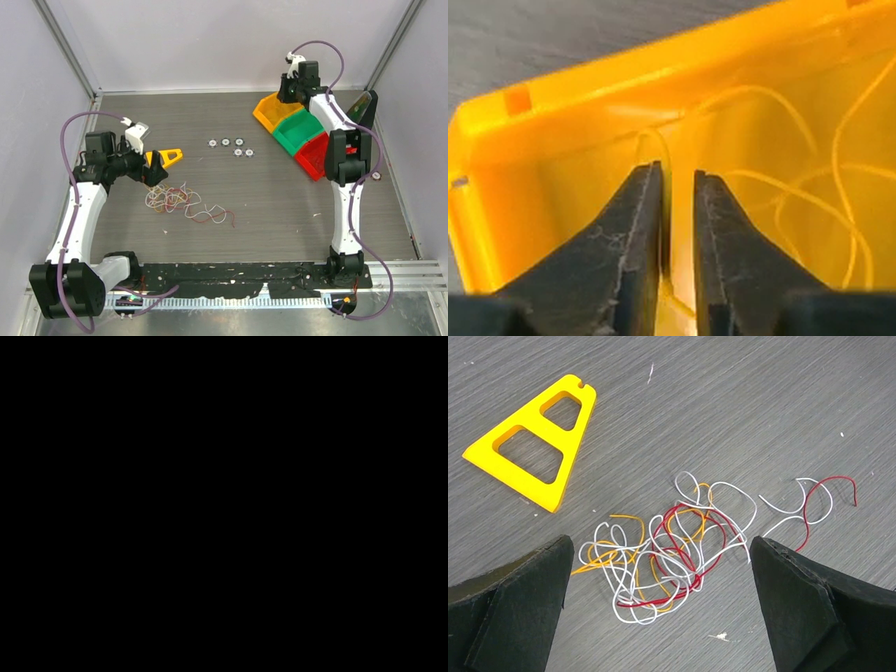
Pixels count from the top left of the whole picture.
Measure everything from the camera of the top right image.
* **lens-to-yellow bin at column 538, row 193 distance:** 247 mm.
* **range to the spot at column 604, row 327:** 73 mm.
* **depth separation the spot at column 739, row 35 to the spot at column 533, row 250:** 69 mm.
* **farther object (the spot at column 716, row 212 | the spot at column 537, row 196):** The spot at column 537, row 196.
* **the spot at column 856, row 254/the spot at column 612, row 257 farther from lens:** The spot at column 856, row 254.
